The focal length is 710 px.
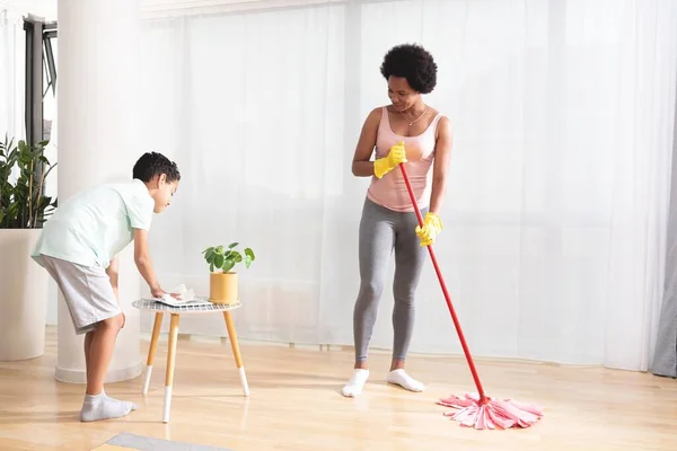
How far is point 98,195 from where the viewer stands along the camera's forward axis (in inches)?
92.4

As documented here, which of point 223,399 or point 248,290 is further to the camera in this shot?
point 248,290

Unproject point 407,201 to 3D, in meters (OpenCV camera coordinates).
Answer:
(0.27, -0.09, 2.74)

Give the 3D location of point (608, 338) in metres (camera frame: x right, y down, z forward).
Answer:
(1.21, 0.51, 3.18)

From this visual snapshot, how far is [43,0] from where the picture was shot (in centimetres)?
407

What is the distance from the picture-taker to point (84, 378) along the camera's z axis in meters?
2.85

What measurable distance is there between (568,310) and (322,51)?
1718 mm

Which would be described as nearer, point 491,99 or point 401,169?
point 401,169

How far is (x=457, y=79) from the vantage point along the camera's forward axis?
3.35 metres

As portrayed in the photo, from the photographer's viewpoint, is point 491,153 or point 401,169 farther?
point 491,153

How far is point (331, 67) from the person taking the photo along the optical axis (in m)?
3.53

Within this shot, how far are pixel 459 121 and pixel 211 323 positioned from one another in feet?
5.45

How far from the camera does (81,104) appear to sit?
2834mm

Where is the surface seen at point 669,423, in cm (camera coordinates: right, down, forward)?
(112, 67, 241)

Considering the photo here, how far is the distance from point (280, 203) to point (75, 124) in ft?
3.75

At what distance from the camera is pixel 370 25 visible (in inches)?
137

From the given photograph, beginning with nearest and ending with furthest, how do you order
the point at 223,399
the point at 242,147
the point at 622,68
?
1. the point at 223,399
2. the point at 622,68
3. the point at 242,147

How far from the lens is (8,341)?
3.25 meters

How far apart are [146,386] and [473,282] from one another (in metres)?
1.55

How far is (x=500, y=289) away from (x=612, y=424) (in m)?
1.01

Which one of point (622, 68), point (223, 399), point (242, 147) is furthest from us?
point (242, 147)

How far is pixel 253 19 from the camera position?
12.0 ft

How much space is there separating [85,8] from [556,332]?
2446 mm
